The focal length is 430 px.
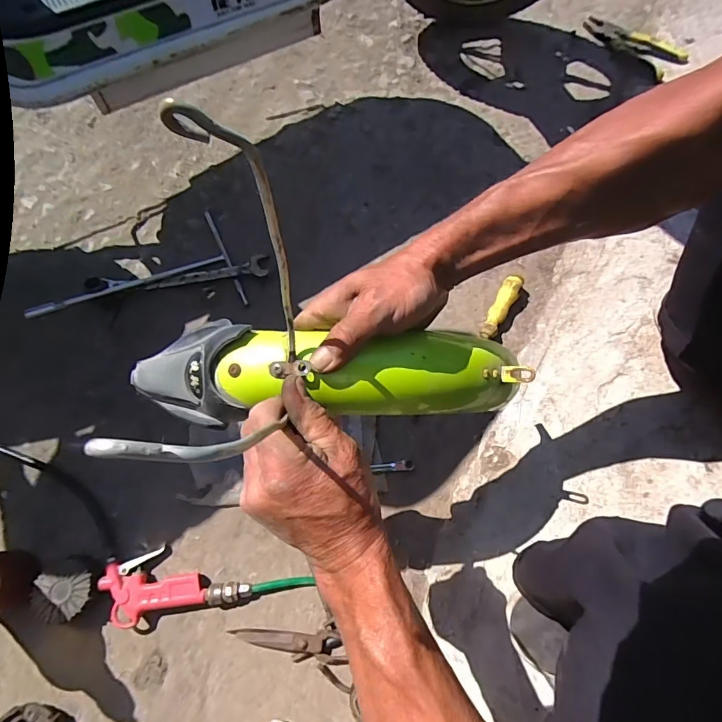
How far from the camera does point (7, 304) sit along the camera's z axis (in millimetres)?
644

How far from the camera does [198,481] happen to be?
577 millimetres

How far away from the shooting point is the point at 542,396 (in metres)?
0.589

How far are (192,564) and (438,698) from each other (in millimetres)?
415

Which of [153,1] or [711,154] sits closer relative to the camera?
[711,154]

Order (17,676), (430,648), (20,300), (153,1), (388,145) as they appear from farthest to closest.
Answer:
(388,145) > (20,300) > (17,676) > (153,1) > (430,648)

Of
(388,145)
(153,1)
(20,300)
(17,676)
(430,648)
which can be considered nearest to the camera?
(430,648)

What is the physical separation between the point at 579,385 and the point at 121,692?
69.2cm

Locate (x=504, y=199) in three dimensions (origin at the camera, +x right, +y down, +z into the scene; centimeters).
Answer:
(10.3, -11.6, 30.5)

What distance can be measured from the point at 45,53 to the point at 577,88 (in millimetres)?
843

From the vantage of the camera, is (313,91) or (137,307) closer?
(137,307)

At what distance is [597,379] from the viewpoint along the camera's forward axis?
57.2 centimetres

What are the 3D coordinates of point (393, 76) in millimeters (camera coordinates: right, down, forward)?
(61, -539, 808)

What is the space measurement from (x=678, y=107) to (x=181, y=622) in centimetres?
70.2

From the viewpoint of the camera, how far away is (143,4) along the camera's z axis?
1.506 ft

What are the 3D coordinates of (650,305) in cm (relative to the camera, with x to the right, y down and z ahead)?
(40.7, -7.8, 59.9)

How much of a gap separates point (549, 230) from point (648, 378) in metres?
0.360

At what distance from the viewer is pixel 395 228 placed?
70.7cm

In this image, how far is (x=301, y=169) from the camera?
2.419 feet

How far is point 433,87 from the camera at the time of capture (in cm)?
80.0

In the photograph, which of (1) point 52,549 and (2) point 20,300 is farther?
(2) point 20,300

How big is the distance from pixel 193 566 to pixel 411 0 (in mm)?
1023

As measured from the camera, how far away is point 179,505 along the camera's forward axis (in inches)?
22.47
